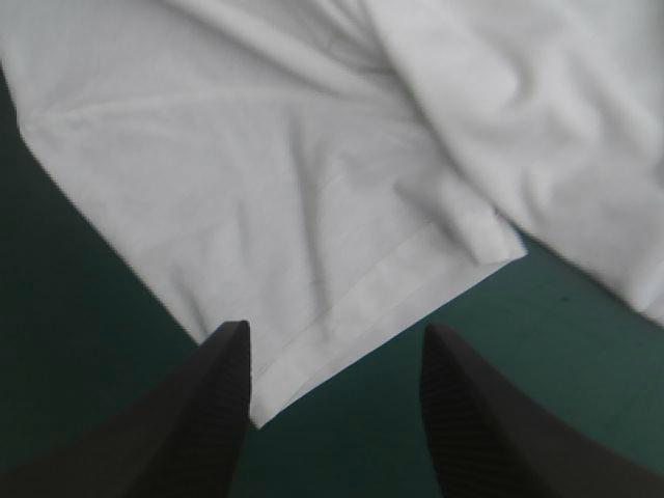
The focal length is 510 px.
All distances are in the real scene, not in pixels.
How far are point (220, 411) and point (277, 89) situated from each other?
0.18 meters

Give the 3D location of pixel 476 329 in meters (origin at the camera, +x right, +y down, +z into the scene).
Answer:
(0.073, 0.052, 0.257)

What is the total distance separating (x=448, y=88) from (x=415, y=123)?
2.2cm

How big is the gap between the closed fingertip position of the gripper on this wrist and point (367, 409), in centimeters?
15.6

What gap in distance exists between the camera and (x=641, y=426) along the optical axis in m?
0.26

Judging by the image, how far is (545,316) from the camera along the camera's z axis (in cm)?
25.4

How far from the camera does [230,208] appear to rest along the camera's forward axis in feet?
0.84

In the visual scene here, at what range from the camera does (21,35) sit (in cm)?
25.3

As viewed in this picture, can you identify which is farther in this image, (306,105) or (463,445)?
(306,105)

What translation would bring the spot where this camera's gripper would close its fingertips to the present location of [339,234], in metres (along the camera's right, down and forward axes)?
(0.003, -0.027, 0.131)

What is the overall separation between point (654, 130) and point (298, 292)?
18.5cm

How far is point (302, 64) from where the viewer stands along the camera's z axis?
0.25 metres

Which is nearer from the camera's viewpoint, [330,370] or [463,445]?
[463,445]

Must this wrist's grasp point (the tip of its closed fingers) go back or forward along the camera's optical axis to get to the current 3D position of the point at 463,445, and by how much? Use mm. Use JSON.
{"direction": "back", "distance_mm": 32}

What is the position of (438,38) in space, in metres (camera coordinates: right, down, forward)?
(0.051, -0.088, 0.243)

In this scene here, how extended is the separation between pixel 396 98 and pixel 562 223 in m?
0.10

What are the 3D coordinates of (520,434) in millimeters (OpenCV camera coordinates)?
(28, 30, 75)

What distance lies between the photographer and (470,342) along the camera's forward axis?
257 mm

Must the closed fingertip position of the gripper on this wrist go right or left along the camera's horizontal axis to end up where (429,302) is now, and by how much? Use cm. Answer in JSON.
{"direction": "right", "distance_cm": 4.8}

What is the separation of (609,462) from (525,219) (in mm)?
193

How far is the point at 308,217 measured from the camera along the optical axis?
253 millimetres

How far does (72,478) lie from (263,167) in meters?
0.20

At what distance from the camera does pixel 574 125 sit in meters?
0.24

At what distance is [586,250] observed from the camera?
248 mm
